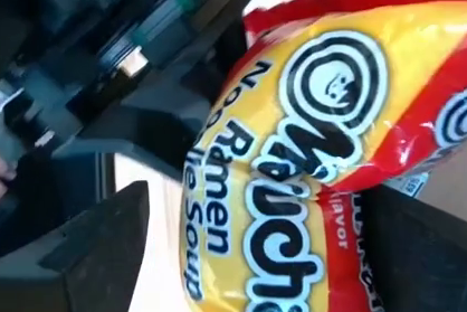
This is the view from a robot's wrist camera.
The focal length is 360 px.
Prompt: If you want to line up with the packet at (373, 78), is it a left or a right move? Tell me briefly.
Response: Right, that's it.

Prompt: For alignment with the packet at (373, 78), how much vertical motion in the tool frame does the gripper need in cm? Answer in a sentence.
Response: You need 4.0 centimetres up.

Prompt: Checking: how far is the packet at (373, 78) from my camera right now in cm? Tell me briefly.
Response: Maybe 7.6 centimetres.

